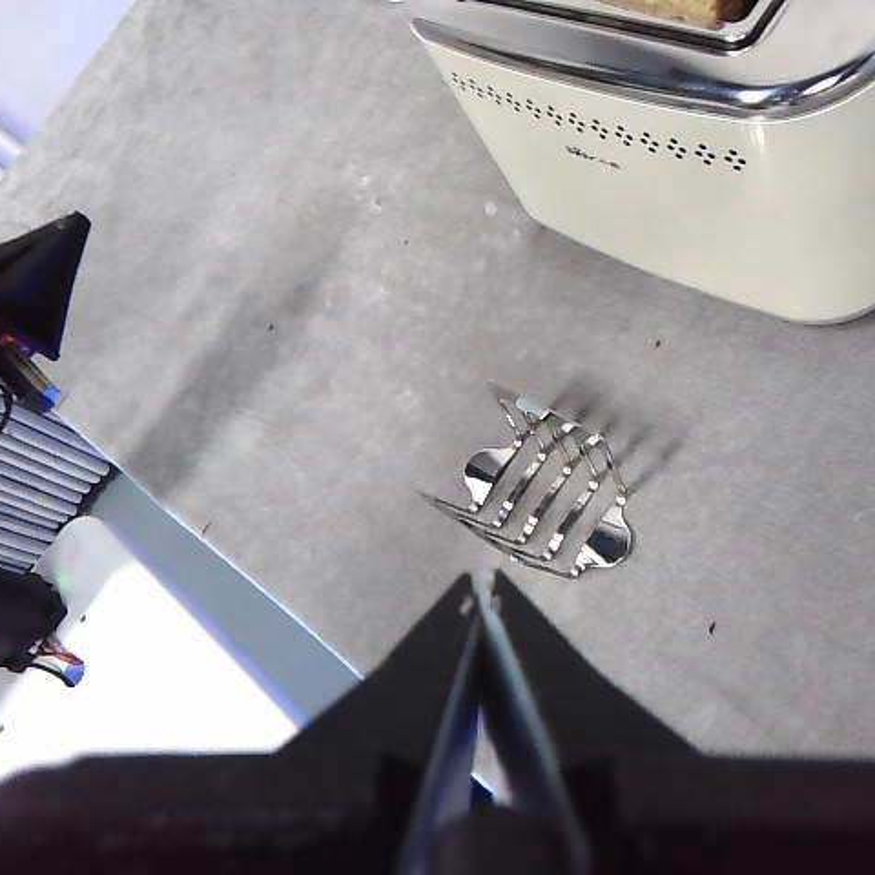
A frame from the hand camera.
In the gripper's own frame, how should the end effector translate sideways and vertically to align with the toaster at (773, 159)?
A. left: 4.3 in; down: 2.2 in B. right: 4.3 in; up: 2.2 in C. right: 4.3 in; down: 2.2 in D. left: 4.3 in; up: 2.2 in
B
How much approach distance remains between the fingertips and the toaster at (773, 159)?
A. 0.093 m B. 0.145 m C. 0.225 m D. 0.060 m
C
